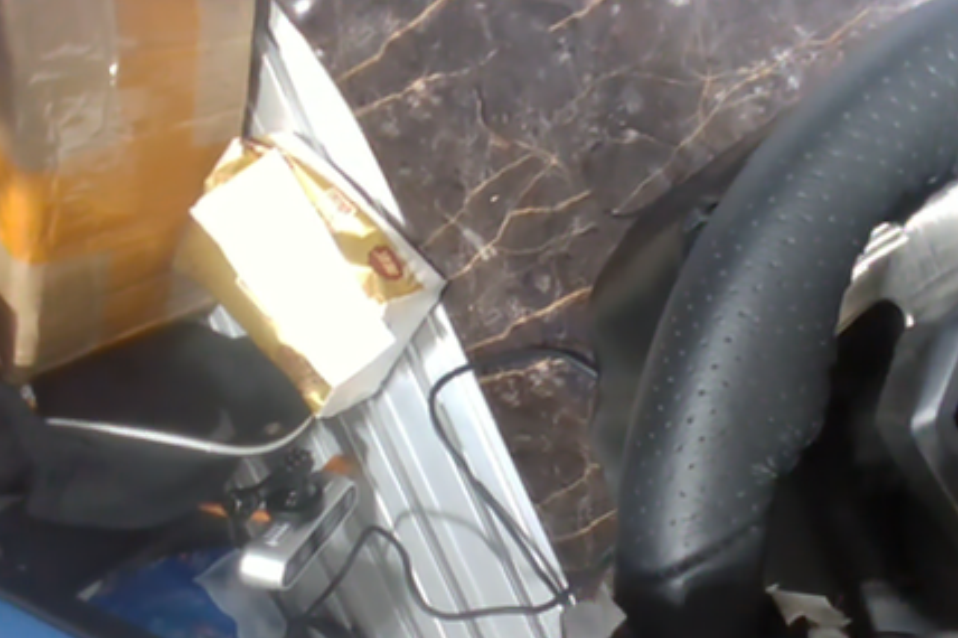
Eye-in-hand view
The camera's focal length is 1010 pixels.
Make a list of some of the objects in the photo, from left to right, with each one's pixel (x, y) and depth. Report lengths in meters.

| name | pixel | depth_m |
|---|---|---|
| silver metal device | [274, 560] | 0.525 |
| cardboard box | [323, 283] | 0.487 |
| black cable | [529, 547] | 0.554 |

